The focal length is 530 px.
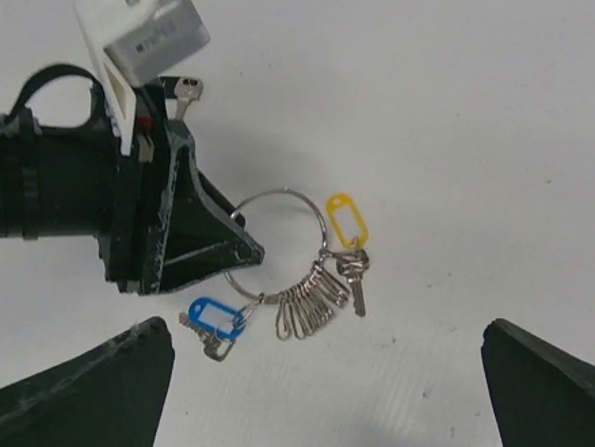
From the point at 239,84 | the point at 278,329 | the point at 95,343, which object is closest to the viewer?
the point at 278,329

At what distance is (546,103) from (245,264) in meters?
0.26

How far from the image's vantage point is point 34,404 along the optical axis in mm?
86

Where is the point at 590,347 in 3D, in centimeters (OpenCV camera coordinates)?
(19.6, 8.3, 33.4)

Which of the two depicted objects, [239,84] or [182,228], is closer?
[182,228]

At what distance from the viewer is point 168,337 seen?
0.489 ft

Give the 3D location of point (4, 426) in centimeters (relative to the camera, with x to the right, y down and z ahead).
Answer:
(-4.2, 2.9, 7.5)

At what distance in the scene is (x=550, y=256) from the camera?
36.2 centimetres

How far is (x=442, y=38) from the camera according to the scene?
0.45m

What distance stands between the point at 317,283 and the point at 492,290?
5.02 inches

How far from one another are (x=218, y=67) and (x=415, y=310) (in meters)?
0.28

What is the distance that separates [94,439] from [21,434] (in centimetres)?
2.5

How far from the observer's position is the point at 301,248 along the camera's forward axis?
411mm

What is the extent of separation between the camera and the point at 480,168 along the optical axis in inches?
15.72

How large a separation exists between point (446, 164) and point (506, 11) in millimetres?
150

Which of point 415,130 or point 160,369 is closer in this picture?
point 160,369

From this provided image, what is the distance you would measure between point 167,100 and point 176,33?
0.27 m

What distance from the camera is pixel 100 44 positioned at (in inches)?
8.99

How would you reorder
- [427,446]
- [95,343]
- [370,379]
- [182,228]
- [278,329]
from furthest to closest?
1. [95,343]
2. [278,329]
3. [370,379]
4. [427,446]
5. [182,228]

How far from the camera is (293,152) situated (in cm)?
44.5

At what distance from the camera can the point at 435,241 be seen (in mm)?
387

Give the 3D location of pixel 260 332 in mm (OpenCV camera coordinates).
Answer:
(-27, 82, 394)
